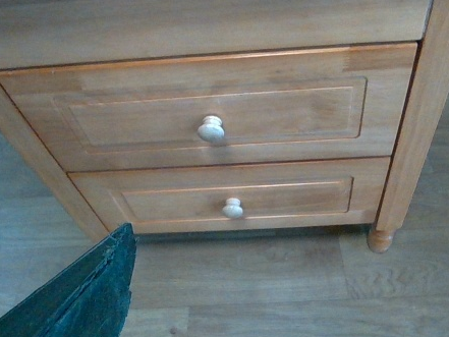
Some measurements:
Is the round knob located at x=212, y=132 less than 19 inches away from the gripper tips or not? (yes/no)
yes
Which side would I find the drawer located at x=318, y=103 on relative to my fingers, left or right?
right
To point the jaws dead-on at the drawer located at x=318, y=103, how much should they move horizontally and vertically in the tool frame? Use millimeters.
47 millimeters to the right; 91 millimeters down
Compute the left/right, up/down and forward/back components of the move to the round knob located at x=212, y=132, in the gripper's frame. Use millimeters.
54 millimeters to the left; 118 millimeters down; 269 millimeters forward
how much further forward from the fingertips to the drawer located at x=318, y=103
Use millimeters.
279 millimeters
